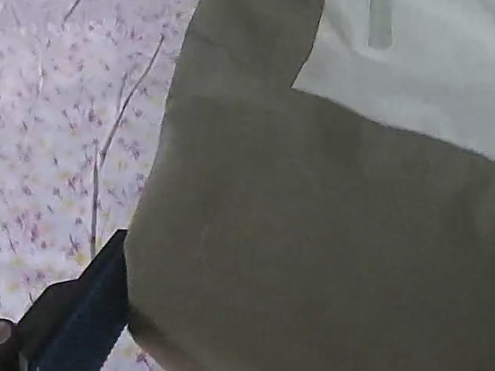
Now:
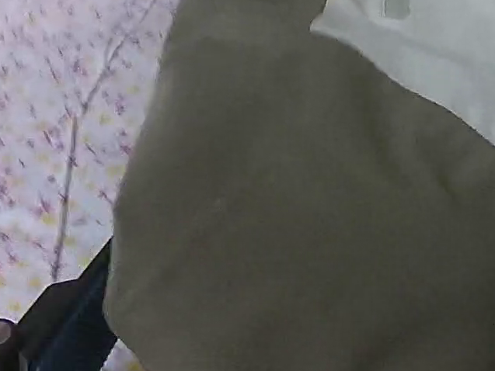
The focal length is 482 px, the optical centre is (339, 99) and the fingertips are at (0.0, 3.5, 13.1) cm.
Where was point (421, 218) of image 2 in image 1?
[413, 229]
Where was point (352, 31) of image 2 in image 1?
[338, 65]
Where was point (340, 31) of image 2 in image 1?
[328, 66]
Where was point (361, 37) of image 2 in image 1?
[347, 70]
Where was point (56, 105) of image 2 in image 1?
[76, 155]
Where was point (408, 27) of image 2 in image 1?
[391, 56]
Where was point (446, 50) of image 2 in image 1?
[428, 75]
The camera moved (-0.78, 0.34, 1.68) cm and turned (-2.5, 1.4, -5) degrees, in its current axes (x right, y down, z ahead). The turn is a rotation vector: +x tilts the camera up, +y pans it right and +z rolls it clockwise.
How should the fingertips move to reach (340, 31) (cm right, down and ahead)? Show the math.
Same point in image 1: (328, 66)
Lens distortion: small
Corrected for the turn = (328, 66) rotated by (2.5, -1.4, 5) degrees = (320, 43)
Shift in x = 320 − 340 = -20 px
Pixels from centre = 320 − 339 = -19 px
Depth = (focal length × move right − pixels from centre × move ahead) ÷ shift = (482 × (-0.78) − (-19) × 1.68) ÷ (-20) = (-375.96 − (-31.92)) ÷ (-20) = -344.04 ÷ (-20) = 17.2 cm
Right of the camera = (x − centre x) × depth ÷ focal length = (340 − 339) × 17.2 ÷ 482 = 0.0 cm
Down from the camera = (y − centre y) × depth ÷ focal length = (31 − 99) × 17.2 ÷ 482 = -2.4 cm
From the fingertips = (right, down, depth) − fingertips = (0.0, -2.4, 17.2) − (0.0, 3.5, 13.1) = (0.0, -5.9, 4.1) cm
Would the fingertips close on that exact spot? no
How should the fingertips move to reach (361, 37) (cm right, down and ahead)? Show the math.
Same point in image 1: (347, 70)
Lens distortion: small
Corrected for the turn = (347, 70) rotated by (2.5, -1.4, 5) degrees = (339, 49)
Shift in x = 339 − 361 = -22 px
Pixels from centre = 339 − 339 = 0 px
Depth = (focal length × move right − pixels from centre × move ahead) ÷ shift = (482 × (-0.78) − 0 × 1.68) ÷ (-22) = (-375.96 − 0) ÷ (-22) = -375.96 ÷ (-22) = 17.1 cm
Right of the camera = (x − centre x) × depth ÷ focal length = (361 − 339) × 17.1 ÷ 482 = 0.8 cm
Down from the camera = (y − centre y) × depth ÷ focal length = (37 − 99) × 17.1 ÷ 482 = -2.2 cm
From the fingertips = (right, down, depth) − fingertips = (0.8, -2.2, 17.1) − (0.0, 3.5, 13.1) = (0.8, -5.7, 4.0) cm
Would the fingertips close on that exact spot? no
